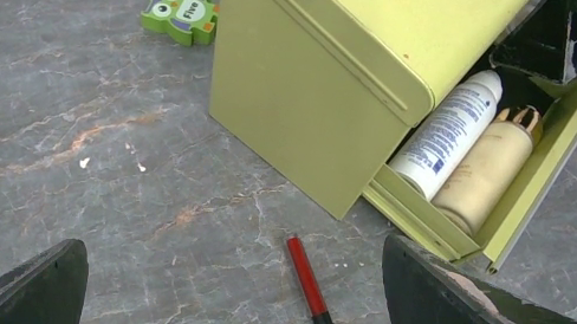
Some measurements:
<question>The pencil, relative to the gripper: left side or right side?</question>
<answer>right</answer>
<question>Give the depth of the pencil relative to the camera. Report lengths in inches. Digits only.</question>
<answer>15.2</answer>
